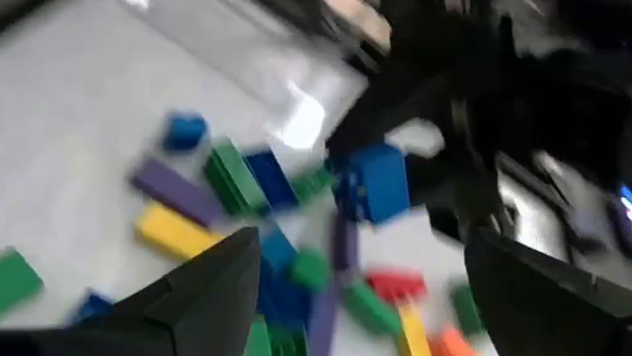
> How far ahead of the fingertips is the small green block at pixel (367,308), measured along the gripper's pointing direction?
19.2 centimeters
> How far ahead of the fingertips is the long blue block at pixel (264,164), measured along the gripper's pointing direction?
25.6 centimeters
> Could you tell me how far to the left or right the long blue block at pixel (264,164) is from the fingers?
left by 6.5 centimeters
> In the tool frame, what's the up/down move from the current aim to the small green block at pixel (367,308)?
down by 17.2 centimeters
> To get my fingers lined up with the small green block at pixel (367,308), which way and how far do I move sideways?
right by 2.9 centimeters
